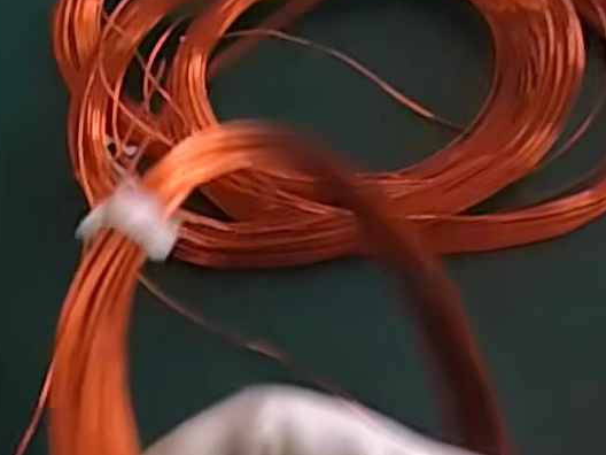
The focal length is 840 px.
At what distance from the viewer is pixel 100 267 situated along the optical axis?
119 millimetres

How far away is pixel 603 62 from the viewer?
0.941 feet

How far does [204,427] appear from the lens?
13.9 centimetres

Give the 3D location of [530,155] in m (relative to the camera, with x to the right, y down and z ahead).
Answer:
(0.070, -0.022, 0.269)

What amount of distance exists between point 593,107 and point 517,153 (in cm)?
3.4

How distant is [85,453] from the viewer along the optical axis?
0.115 m

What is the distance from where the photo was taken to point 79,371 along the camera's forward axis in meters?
0.115

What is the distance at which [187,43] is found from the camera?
27.9 cm

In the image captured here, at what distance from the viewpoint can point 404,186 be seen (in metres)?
0.265

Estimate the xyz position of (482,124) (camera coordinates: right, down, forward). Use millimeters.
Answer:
(57, -32, 279)

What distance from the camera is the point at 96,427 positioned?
0.117m

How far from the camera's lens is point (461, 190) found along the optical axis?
26.5 centimetres

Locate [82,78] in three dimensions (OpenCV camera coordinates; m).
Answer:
(-0.074, -0.050, 0.281)
